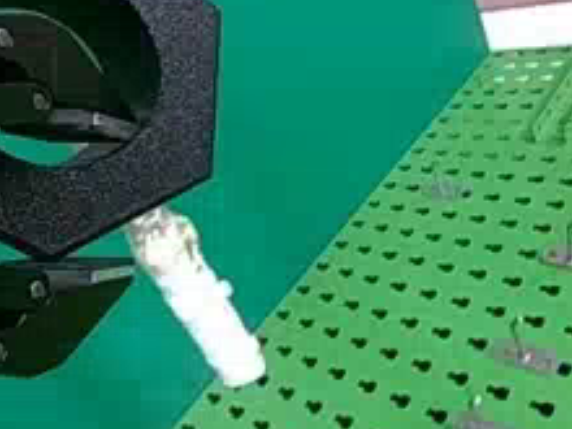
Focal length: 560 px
what is distance of the spot at [531, 29] to the camera
(Unit: metres) A rough figure will do.
1.44 meters
Does the camera see the spot at [484, 136] at a greater distance than the spot at [214, 308]? (Y/N)
Y
From where this photo was taken, how far away is the spot at [391, 180] in metres? A rough figure will do.
0.98 meters
From where the camera stands, is the spot at [305, 66] or the spot at [536, 399] closer?
the spot at [536, 399]
From this vantage point, how far off is the spot at [365, 185] in metres? A rough figure will do.
0.96 meters
Estimate the true distance between the spot at [305, 66] and the spot at [365, 185]. (Unit: metres) A rough figure will do.
0.23 meters
